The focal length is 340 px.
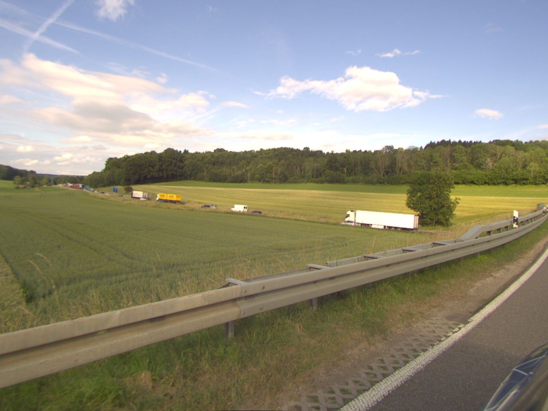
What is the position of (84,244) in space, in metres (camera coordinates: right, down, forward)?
(-19.51, 3.88, 33.74)

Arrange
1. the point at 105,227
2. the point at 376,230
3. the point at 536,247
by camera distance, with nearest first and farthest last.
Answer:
the point at 536,247 < the point at 105,227 < the point at 376,230

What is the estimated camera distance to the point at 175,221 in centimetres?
6643

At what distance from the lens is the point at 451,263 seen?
7782 mm

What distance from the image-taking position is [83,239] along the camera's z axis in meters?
35.7

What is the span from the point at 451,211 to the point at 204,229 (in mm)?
57534

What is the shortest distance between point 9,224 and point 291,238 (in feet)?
128

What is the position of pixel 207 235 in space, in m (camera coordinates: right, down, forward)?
(-9.65, 4.19, 48.43)

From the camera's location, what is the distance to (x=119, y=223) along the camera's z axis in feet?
181

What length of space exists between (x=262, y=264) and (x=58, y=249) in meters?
18.7

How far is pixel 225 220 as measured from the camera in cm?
7441

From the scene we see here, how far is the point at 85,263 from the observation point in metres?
25.6

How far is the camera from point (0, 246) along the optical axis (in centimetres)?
3053

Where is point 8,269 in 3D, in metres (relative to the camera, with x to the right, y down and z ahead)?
(-19.73, 4.55, 24.03)

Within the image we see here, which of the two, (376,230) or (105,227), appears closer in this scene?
(105,227)

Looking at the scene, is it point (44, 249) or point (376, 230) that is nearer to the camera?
point (44, 249)

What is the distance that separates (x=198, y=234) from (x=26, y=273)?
1090 inches

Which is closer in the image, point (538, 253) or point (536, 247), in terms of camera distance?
point (538, 253)

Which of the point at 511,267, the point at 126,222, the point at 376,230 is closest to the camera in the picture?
the point at 511,267

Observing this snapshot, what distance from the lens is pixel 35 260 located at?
2564 cm

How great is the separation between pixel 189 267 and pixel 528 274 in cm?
2280

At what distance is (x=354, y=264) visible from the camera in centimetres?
3356

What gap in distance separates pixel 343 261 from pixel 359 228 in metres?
36.5
